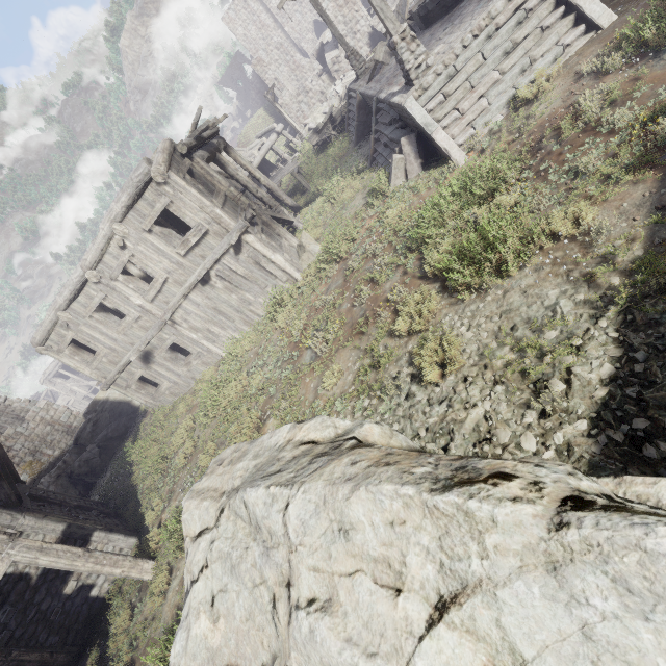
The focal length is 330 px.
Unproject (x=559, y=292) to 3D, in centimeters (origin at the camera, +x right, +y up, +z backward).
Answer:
(309, 55, -454)

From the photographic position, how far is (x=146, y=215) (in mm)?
10117

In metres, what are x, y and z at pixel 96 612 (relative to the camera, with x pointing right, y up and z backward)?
(-6.44, -7.60, -9.05)

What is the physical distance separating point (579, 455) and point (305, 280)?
942 cm

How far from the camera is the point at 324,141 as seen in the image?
69.1 ft

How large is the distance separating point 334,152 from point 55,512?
18.3 m

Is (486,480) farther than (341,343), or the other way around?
(341,343)

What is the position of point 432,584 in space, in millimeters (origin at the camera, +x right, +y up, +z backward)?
(569, -1438, -1905)

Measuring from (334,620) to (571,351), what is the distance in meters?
3.77

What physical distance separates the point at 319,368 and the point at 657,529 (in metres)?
6.54

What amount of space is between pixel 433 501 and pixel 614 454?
2.55 m

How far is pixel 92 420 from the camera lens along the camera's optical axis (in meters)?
19.5

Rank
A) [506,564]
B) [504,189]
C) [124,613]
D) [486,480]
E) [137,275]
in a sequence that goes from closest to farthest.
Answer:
1. [506,564]
2. [486,480]
3. [504,189]
4. [124,613]
5. [137,275]

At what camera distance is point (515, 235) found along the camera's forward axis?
5262mm

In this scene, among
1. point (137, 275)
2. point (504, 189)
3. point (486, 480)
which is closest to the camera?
point (486, 480)

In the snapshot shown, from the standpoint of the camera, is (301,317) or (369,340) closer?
(369,340)

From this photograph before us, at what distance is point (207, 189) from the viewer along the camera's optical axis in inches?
444

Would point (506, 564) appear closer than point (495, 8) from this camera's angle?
Yes

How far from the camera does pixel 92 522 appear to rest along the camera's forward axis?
30.9ft

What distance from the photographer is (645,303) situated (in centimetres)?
373

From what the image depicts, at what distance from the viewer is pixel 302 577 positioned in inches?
100

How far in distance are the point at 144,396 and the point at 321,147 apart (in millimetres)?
19579

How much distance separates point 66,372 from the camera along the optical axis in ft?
151
